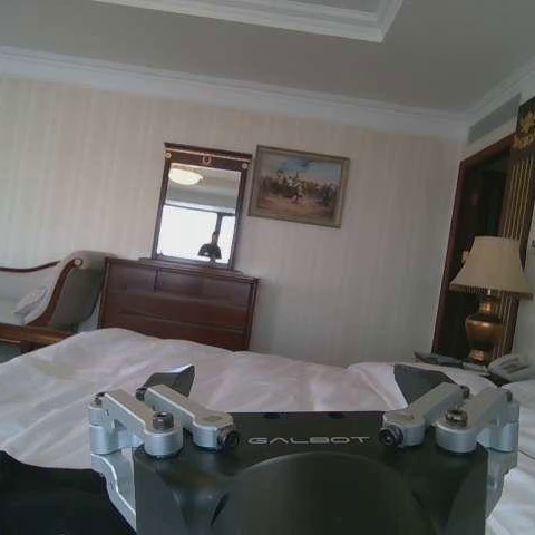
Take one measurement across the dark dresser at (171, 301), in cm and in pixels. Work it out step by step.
Actual size ≈ 108.8 cm
Opposite edges: (102, 292), (253, 313)
Apparent size = √((253 − 102)² + (313 − 292)²) = 152 px
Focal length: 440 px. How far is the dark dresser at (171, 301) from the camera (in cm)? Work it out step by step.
Depth = focal length × actual size / apparent size = 440 × 108.8 / 152 = 314.9 cm
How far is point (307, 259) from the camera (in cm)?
360.6
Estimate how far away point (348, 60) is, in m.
2.947
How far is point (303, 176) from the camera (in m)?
3.586
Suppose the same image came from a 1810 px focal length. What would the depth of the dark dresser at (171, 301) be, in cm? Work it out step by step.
Depth = focal length × actual size / apparent size = 1810 × 108.8 / 152 = 1295.6 cm
